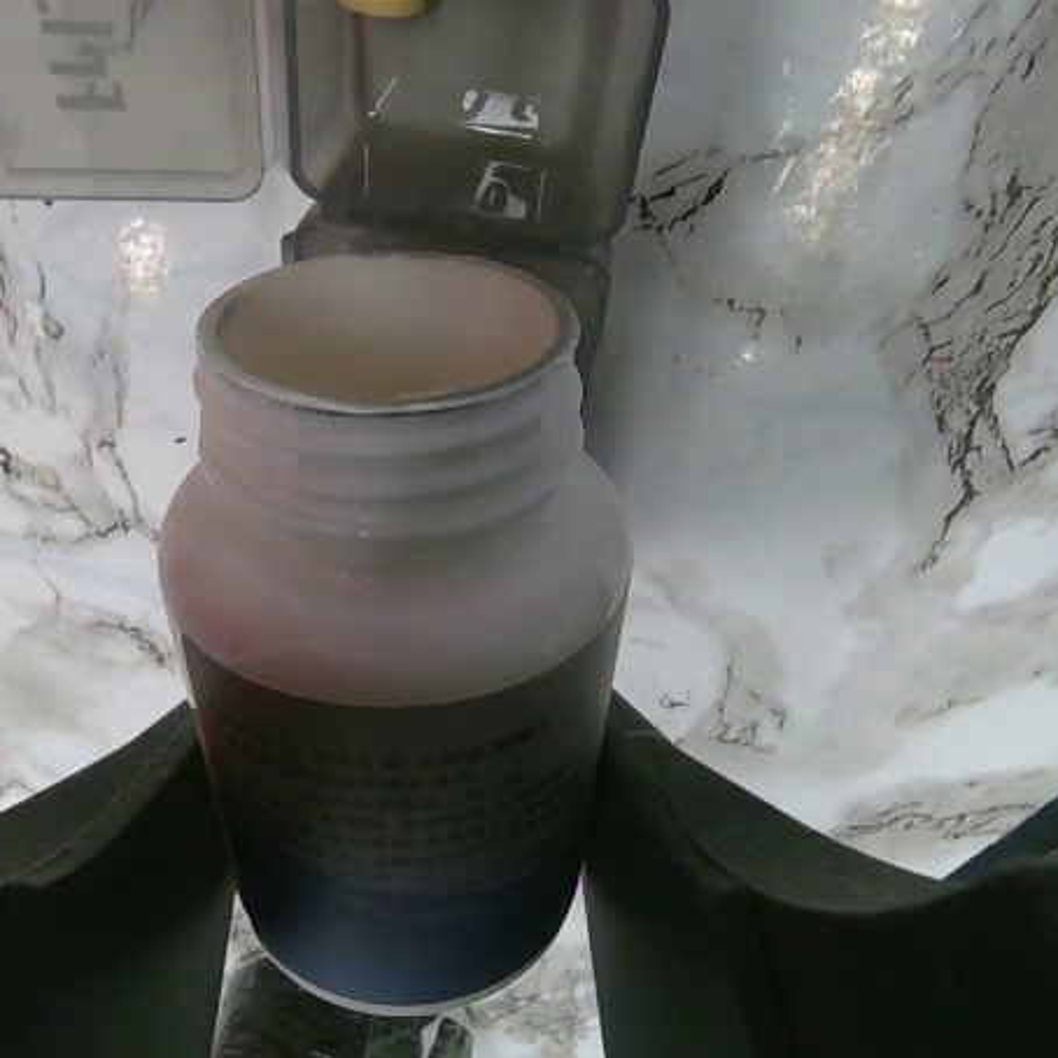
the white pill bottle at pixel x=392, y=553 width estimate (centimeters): 4.6
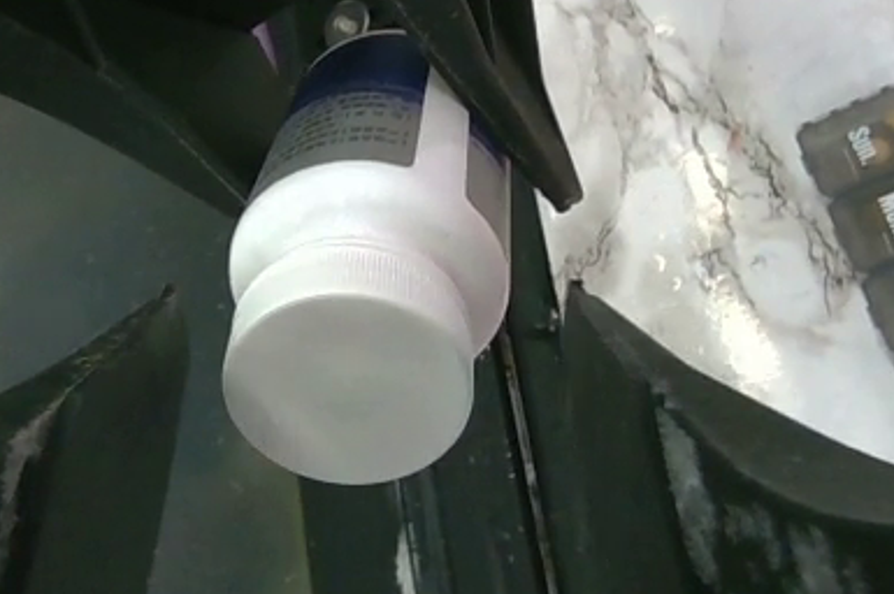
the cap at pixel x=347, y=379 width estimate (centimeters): 3.8
